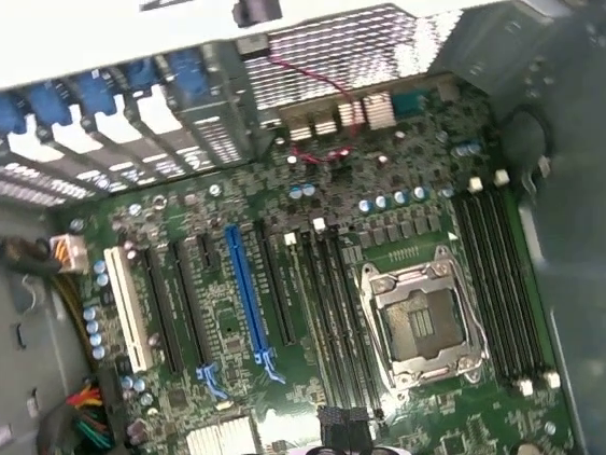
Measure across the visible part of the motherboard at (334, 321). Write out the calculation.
True size ≈ 30.6 cm
Edge pixels: (120, 377), (530, 271)
Apparent size = √((530 − 120)² + (377 − 271)²) = 423 px
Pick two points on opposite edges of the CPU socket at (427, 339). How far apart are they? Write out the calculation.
True size ≈ 8.3 cm
Edge pixels: (411, 267), (437, 379)
Apparent size = √((437 − 411)² + (379 − 267)²) = 115 px
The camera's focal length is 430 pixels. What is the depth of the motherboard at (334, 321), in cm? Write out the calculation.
Distance from the camera = focal length × true size ÷ apparent size = 430 × 30.6 ÷ 423 = 31.1 cm
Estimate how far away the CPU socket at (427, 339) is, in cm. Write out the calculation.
Distance from the camera = focal length × true size ÷ apparent size = 430 × 8.3 ÷ 115 = 31.0 cm
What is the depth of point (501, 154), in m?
0.32
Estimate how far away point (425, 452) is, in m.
0.31
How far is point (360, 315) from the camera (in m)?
0.30
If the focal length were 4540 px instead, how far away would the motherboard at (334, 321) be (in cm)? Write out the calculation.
Distance from the camera = focal length × true size ÷ apparent size = 4540 × 30.6 ÷ 423 = 328.4 cm
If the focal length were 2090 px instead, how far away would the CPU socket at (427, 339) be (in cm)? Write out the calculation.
Distance from the camera = focal length × true size ÷ apparent size = 2090 × 8.3 ÷ 115 = 150.8 cm
